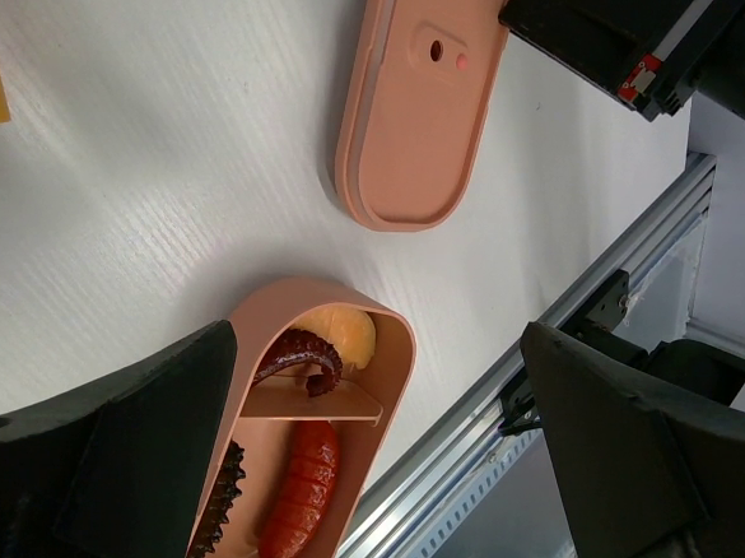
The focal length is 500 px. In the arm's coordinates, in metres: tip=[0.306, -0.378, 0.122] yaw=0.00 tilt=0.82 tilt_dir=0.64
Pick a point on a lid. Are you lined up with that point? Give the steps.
Lid: at (432, 36)
Going straight down, the gripper lands at: (228, 238)
Gap right in the image ~ 0.110 m
Gap up in the image ~ 0.085 m
Image right, in the arm's axes = (cos(yaw), sin(yaw)) = (cos(0.00), sin(0.00)) = (1.000, 0.000)
Image up, in the arm's axes = (-sin(yaw), cos(yaw)) = (0.000, 1.000)
Move = gap right * image right + gap up * image up = 0.110 * (1.000, 0.000) + 0.085 * (0.000, 1.000) = (0.110, 0.085) m
New position = tip + move = (0.306, -0.378) + (0.110, 0.085) = (0.416, -0.293) m
Distance to move = sqrt(0.110**2 + 0.085**2) = 0.139 m
Lined up (within 0.02 m)? 0.139 >= 0.02, so no
